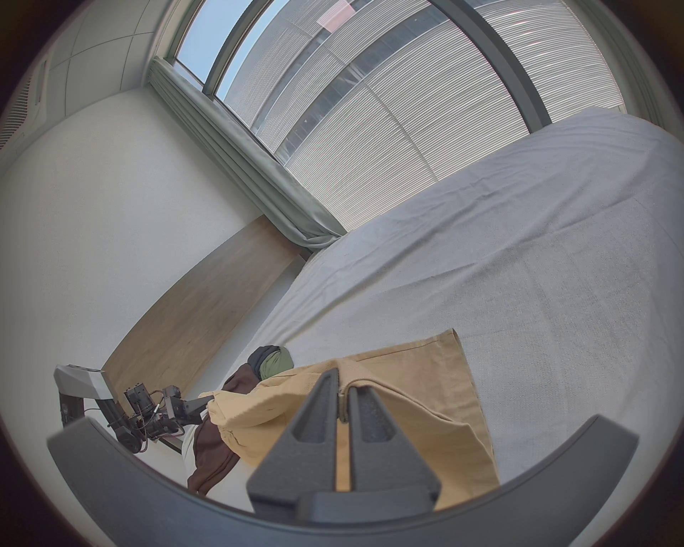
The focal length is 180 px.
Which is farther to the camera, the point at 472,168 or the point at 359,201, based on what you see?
the point at 359,201

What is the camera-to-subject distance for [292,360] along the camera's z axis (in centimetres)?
46.4

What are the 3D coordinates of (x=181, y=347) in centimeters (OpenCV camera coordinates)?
(-75.3, 34.1, 66.1)

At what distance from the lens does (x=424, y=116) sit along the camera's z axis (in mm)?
706

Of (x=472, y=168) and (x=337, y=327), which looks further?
(x=472, y=168)

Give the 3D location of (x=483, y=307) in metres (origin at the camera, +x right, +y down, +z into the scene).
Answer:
(0.200, 0.047, 0.220)

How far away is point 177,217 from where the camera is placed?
84.2cm

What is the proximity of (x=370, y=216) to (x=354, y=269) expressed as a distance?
0.663 metres

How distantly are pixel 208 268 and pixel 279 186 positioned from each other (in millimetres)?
651

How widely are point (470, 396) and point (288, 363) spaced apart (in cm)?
41.8

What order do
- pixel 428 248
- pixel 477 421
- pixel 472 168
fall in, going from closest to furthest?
pixel 477 421, pixel 428 248, pixel 472 168

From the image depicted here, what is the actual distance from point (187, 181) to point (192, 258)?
57.6 cm

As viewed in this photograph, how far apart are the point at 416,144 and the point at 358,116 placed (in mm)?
349

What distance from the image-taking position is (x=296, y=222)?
1189 mm

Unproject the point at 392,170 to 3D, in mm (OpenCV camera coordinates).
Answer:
(290, -592, 946)

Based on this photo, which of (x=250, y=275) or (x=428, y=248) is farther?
(x=250, y=275)

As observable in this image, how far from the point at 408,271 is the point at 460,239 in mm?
139

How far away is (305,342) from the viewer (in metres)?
0.495

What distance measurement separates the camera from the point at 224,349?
2.649 feet

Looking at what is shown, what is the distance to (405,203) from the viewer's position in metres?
0.854

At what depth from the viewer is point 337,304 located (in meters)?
0.532

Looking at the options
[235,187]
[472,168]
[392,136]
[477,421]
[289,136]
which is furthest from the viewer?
[235,187]

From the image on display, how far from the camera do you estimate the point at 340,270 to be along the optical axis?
29.04 inches
